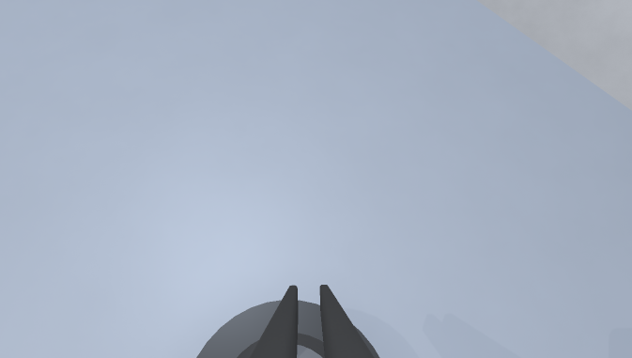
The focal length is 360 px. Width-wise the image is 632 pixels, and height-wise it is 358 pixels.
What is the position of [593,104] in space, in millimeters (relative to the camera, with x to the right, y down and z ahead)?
(285, -77, 394)

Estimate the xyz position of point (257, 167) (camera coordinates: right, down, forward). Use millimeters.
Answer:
(-51, -10, 311)

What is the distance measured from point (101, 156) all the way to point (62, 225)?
66mm

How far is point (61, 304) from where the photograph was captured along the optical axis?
0.24m

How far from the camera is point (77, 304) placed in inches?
9.41

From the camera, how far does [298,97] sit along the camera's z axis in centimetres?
35.8

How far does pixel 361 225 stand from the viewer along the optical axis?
29.4 cm

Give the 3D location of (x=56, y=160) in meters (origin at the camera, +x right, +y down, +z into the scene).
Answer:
(-0.219, -0.016, 0.294)

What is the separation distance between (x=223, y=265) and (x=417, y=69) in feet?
0.93

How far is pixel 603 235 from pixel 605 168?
0.07 metres

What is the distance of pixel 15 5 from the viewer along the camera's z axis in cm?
38.6

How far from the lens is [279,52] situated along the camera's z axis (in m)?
0.39

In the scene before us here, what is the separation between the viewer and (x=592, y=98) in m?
0.40

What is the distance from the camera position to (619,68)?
0.45 m

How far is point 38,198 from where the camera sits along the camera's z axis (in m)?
0.28
